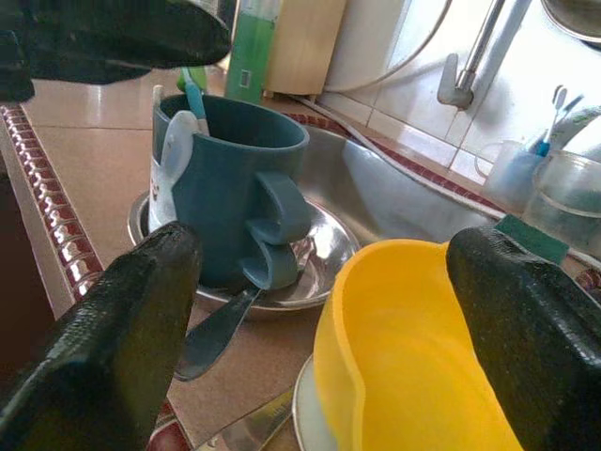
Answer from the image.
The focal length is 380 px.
> Please report the distance between the lens and pixel column 516, row 149. Report lengths in centimeters.
48.5 centimetres
> Please report the distance between the lens and pixel column 157, row 169. Report lengths in centimeters.
18.5 centimetres
> Please report the distance between the lens and pixel column 489, row 243. Report lengths in centimeters.
8.6 centimetres
> Please report the distance between the lens and pixel column 135, row 438. Report lengths in centimeters.
6.6 centimetres
> Please report the distance between the lens and pixel column 519, row 116. Report lengths in centimeters.
52.8 centimetres
> Please report the distance between the lens and pixel column 161, row 279. Report lengths in centimeters.
7.2 centimetres
> Tell me the distance between the camera and pixel column 208, row 116. Report lengths in centimeters.
22.9 centimetres
> Tell me how far it is between pixel column 519, row 116 and pixel column 157, row 169. Report lengths in centimeters.
52.4 centimetres
